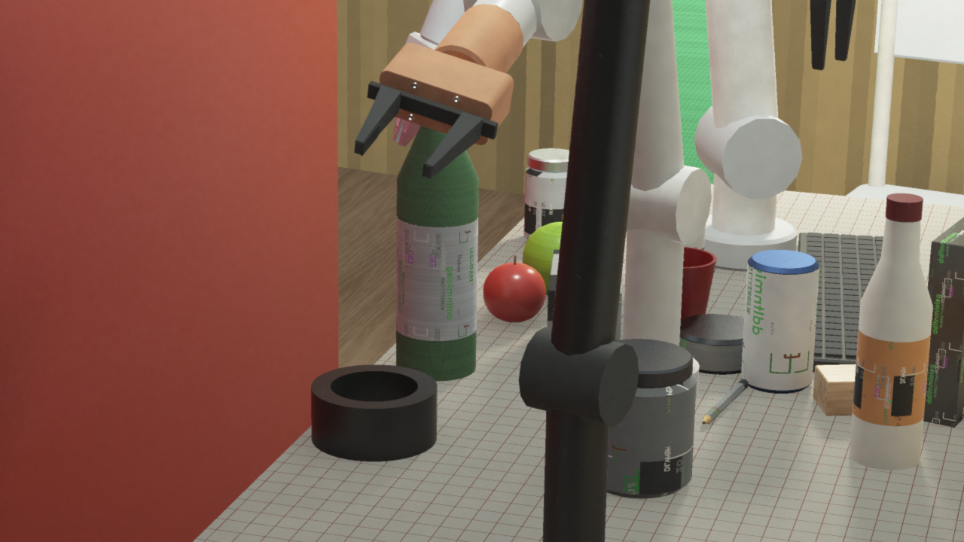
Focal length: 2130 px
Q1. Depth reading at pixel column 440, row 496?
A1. around 1.73 m

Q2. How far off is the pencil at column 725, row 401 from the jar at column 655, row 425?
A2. around 0.23 m

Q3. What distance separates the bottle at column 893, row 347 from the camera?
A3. around 1.77 m

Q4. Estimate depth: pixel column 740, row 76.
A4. around 2.29 m

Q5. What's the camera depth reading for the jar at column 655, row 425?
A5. around 1.71 m

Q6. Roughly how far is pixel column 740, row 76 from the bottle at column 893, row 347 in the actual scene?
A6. around 0.59 m

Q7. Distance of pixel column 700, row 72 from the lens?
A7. around 3.47 m

